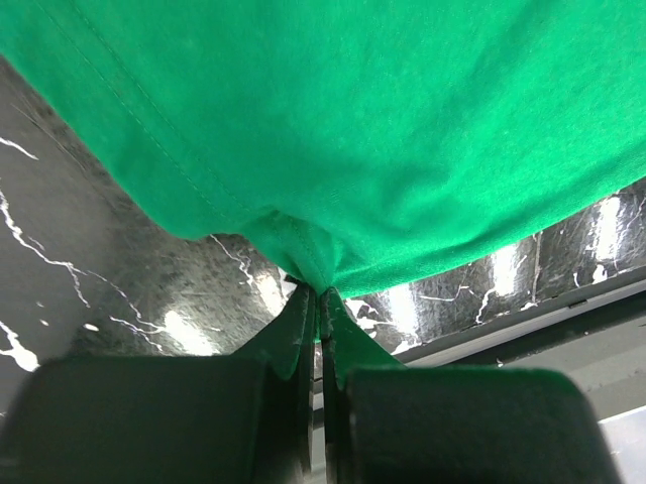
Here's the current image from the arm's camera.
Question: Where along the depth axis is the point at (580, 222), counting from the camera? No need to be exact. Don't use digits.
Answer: One hundred sixty-three millimetres.

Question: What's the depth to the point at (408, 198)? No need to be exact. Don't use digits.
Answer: One hundred twenty-eight millimetres.

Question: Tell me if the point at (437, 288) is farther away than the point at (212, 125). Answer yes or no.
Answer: Yes.

